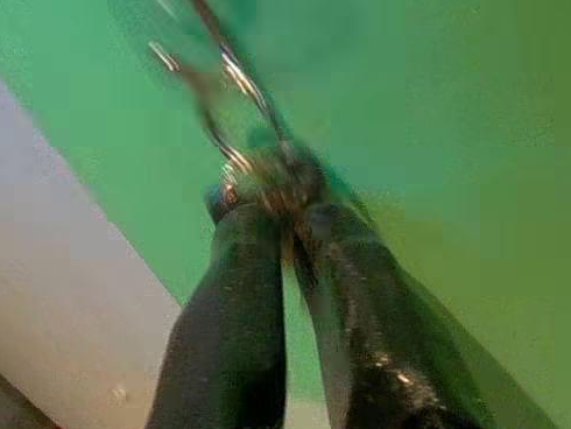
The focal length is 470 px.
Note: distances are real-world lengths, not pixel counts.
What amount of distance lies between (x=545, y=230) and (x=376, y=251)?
3.4 cm

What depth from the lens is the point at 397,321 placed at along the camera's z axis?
64mm

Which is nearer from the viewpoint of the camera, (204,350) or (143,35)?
(204,350)

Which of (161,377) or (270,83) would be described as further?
(270,83)

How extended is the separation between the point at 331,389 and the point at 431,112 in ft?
0.159

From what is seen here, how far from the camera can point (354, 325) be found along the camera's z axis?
0.064 m

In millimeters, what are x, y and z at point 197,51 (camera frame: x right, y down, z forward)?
(-18, -33, 93)

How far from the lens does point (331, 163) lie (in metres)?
0.100

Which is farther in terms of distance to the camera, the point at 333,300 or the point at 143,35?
the point at 143,35

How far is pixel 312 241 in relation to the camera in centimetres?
8.6

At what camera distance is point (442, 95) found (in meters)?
0.079

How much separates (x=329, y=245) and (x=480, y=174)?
31 mm

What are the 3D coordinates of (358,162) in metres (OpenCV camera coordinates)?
(0.015, -0.011, 0.097)

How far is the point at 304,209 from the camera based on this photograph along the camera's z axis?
98 mm

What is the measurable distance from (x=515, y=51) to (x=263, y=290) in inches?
2.02

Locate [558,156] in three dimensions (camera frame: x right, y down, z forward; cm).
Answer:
(4.3, -0.9, 7.8)

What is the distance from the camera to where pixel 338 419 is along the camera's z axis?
6.8 centimetres

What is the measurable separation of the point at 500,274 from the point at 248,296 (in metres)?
0.056

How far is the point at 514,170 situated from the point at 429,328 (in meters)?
0.034

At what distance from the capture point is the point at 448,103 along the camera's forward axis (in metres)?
0.080

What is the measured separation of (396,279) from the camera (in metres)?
0.072
